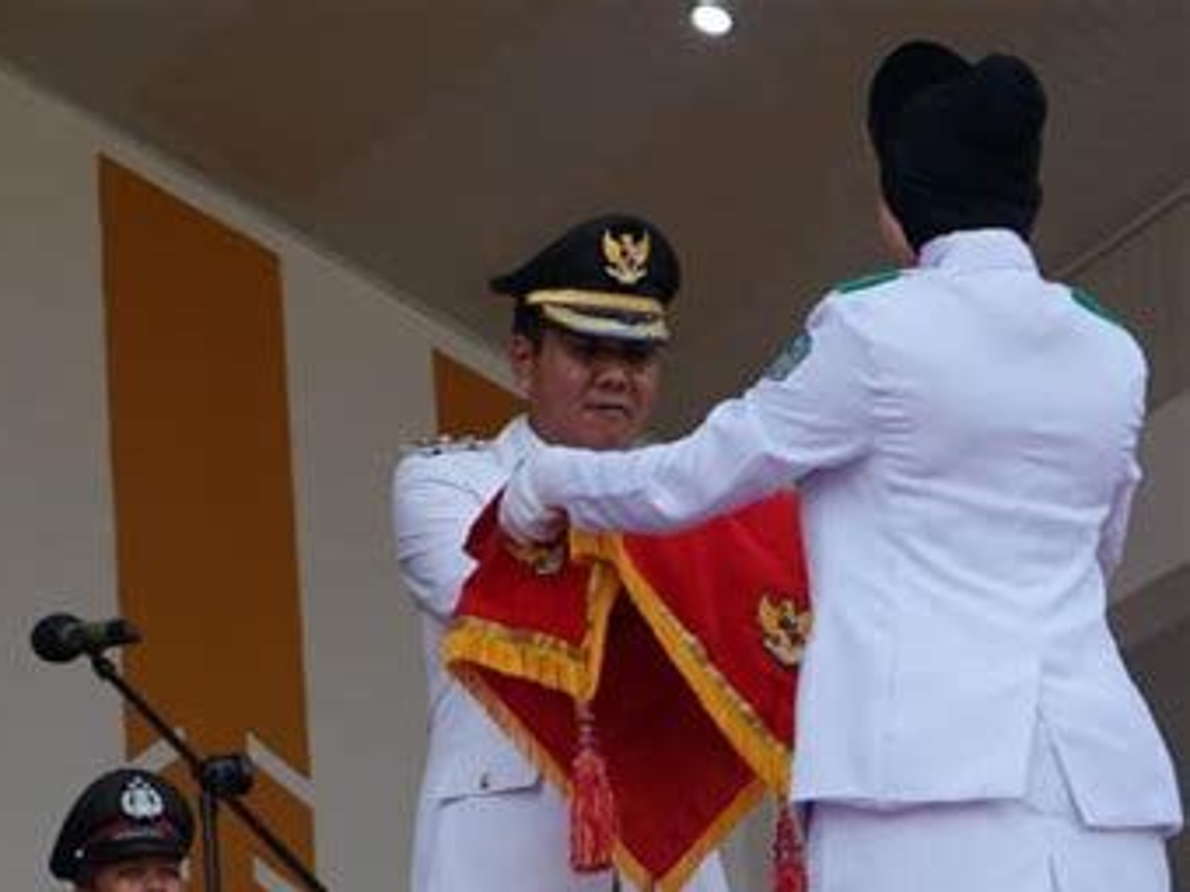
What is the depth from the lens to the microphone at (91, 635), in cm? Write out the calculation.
Opposite edges: (30, 638), (140, 638)
Real size across the line of sight ≈ 14.5 cm
Apparent size = 140 − 30 = 110 px
Focal length ≈ 8350 px
Depth = focal length × real size ÷ apparent size = 8350 × 14.5 ÷ 110 = 1100.7 cm
